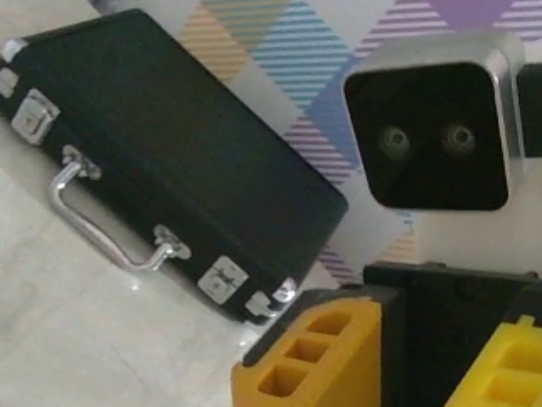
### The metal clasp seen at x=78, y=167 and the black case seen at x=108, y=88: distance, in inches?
2.9 inches

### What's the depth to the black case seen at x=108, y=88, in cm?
54.1 centimeters

